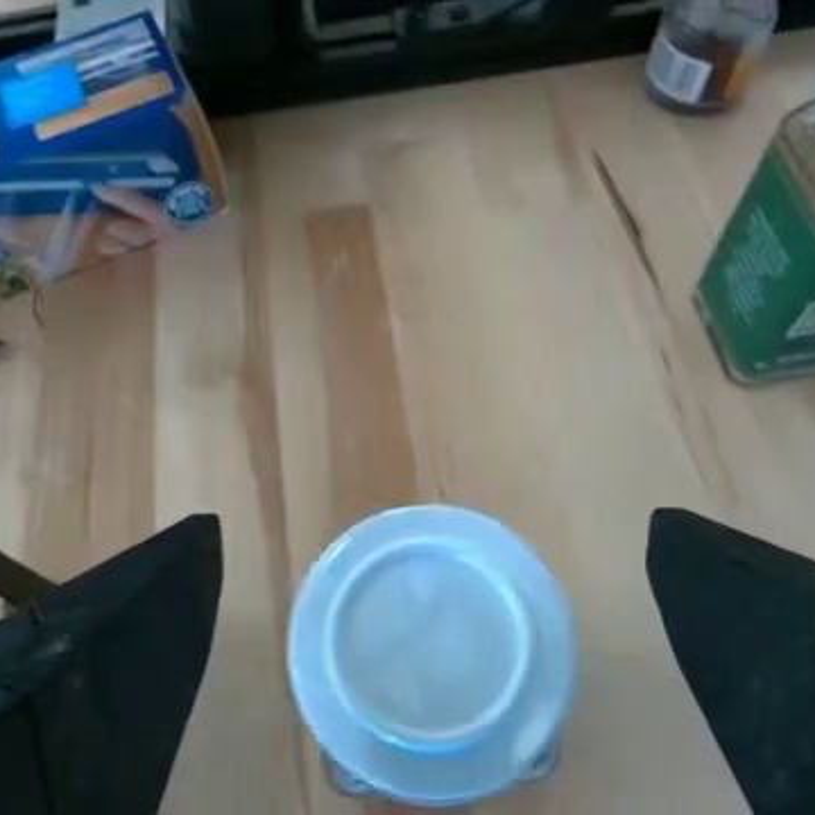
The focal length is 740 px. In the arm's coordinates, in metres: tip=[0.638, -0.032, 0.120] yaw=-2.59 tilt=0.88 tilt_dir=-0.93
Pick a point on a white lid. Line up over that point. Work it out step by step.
White lid: at (429, 646)
Where the gripper would land: (431, 566)
Gap right in the image ≈ -0.001 m
Gap up in the image ≈ -0.013 m
Image right, in the arm's axes = (cos(yaw), sin(yaw)) = (cos(-2.59), sin(-2.59)) = (-0.852, -0.524)
Image up, in the arm's axes = (-sin(yaw), cos(yaw)) = (0.524, -0.852)
Move = gap right · image right + gap up · image up = -0.001 · (-0.852, -0.524) + (-0.013) · (0.524, -0.852) = (-0.006, 0.012) m
Target = tip + move = (0.638, -0.032) + (-0.006, 0.012) = (0.632, -0.020) m
Length of the move = √((-0.006)² + 0.012²) = 0.013 m
Lined up before the move (within 0.02 m)? 0.013 < 0.02, so yes
